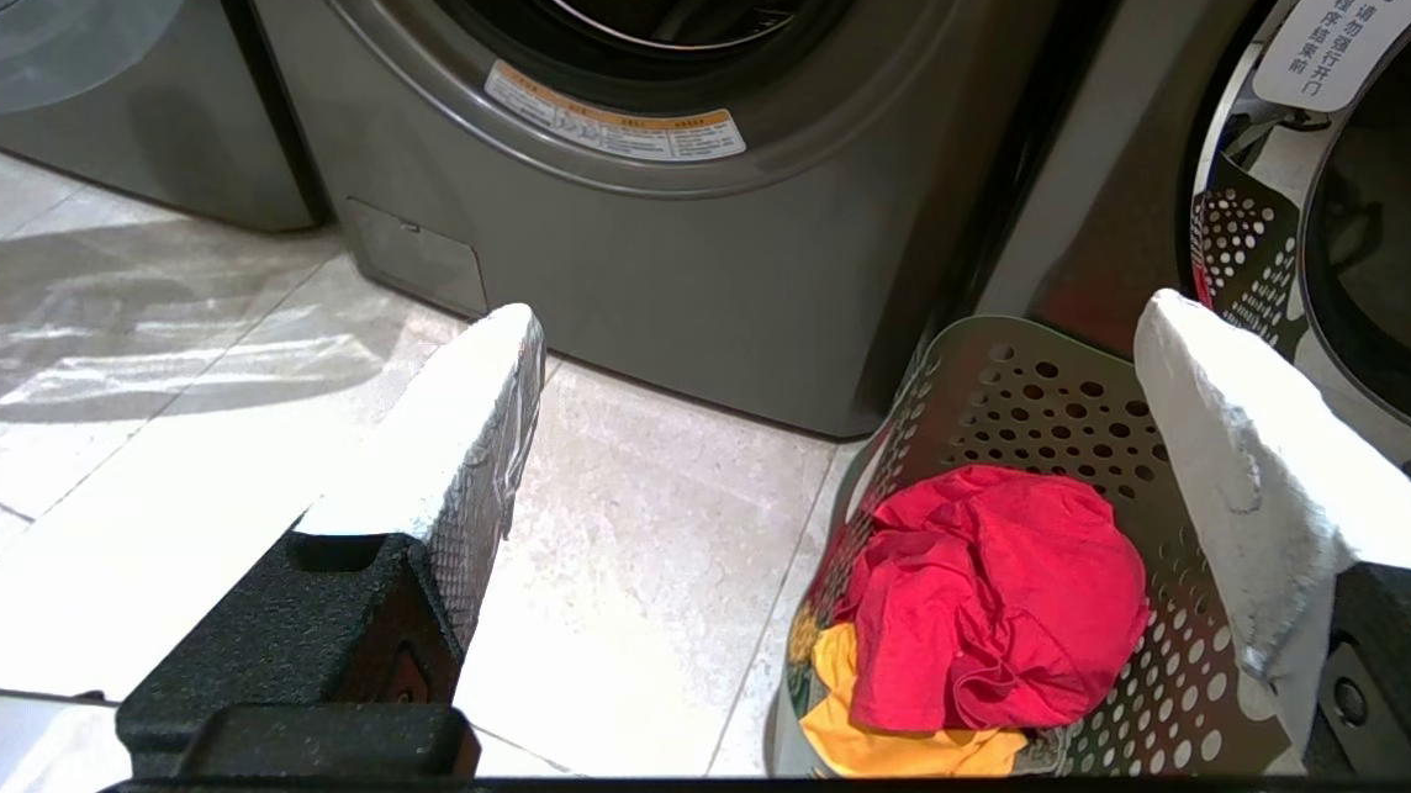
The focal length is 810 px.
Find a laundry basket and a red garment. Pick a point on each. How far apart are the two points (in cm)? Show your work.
Laundry basket: at (1023, 400), depth ≈ 69.2 cm
Red garment: at (995, 597), depth ≈ 65.0 cm
Difference in the image plane ≈ 16.1 cm
Depth difference = 69.2 − 65.0 = 4.2 cm
Distance = √(difference in the image plane² + depth difference²) = √(16.1² + 4.2²) = 16.6 cm
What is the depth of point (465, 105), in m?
0.708
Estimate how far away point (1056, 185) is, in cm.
58.0
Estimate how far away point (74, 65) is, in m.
0.622
